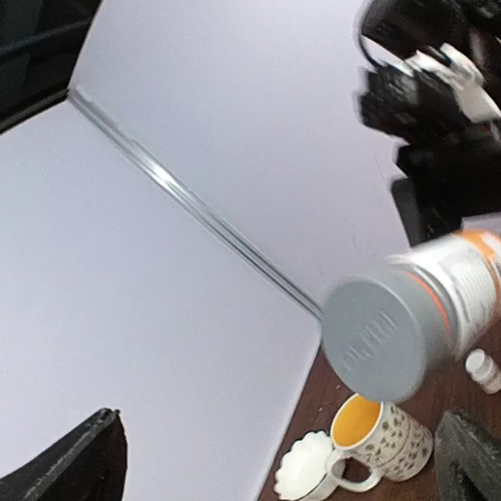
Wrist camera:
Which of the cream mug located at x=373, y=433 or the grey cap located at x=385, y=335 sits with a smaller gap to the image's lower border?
the cream mug
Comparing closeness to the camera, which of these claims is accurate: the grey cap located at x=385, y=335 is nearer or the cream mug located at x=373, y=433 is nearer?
the grey cap is nearer
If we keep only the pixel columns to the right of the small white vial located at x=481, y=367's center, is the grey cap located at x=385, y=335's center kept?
no
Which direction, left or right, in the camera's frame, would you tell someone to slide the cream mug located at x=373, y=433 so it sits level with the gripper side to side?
left
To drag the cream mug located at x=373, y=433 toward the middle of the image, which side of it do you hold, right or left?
left
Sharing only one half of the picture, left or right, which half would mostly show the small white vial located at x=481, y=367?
right
